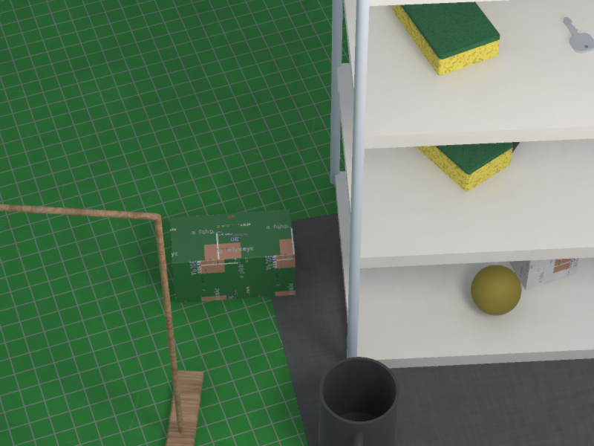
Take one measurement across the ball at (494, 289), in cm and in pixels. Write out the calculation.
True size ~ 5.6 cm
Endpoints: (471, 289), (521, 289)
Apparent size = 521 - 471 = 50 px
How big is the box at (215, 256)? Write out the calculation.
True size ~ 13.8 cm
Endpoints: (171, 260), (294, 251)
Apparent size = sqrt((294 - 171)**2 + (260 - 251)**2) = 123 px
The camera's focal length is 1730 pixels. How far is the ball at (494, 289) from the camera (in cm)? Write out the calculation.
Depth = focal length * true size / apparent size = 1730 * 5.6 / 50 = 193.8 cm
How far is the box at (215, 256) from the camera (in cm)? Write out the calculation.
Depth = focal length * true size / apparent size = 1730 * 13.8 / 123 = 194.1 cm
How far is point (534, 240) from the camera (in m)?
1.784
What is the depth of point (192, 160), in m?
2.128
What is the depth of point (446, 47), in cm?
165.9
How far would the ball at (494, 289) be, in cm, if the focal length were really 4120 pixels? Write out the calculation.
Depth = focal length * true size / apparent size = 4120 * 5.6 / 50 = 461.4 cm
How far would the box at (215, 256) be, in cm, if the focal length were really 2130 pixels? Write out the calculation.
Depth = focal length * true size / apparent size = 2130 * 13.8 / 123 = 239.0 cm
